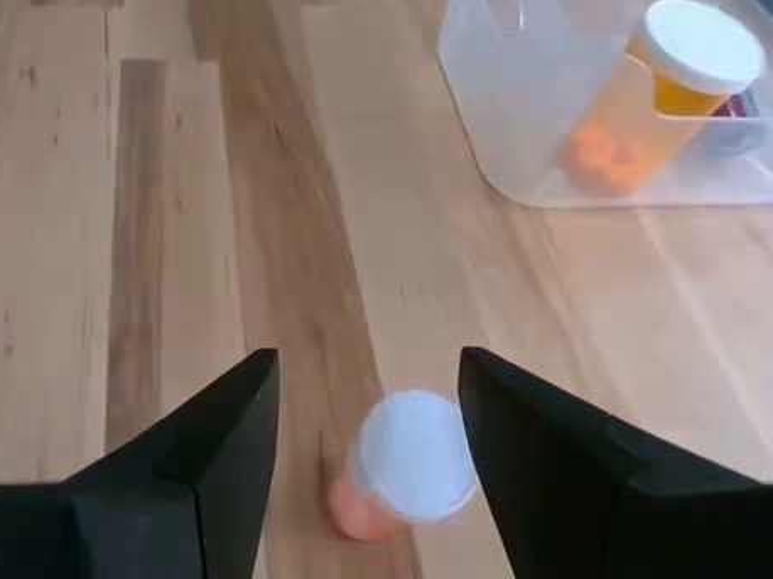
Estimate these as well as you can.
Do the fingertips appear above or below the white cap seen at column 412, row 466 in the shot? The fingertips appear above the white cap seen at column 412, row 466 in the shot.
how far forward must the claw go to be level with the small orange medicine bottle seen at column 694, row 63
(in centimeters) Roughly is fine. The small orange medicine bottle seen at column 694, row 63: 10 cm.
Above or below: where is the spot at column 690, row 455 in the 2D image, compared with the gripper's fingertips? In the 2D image, the spot at column 690, row 455 is below the gripper's fingertips.
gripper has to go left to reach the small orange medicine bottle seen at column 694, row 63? no
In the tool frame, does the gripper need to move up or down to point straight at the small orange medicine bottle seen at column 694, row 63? To aim directly at the small orange medicine bottle seen at column 694, row 63, the end effector must shift, in its own frame, up.
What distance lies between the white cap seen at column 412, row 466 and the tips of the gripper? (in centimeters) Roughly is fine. The white cap seen at column 412, row 466 is 2 cm away.
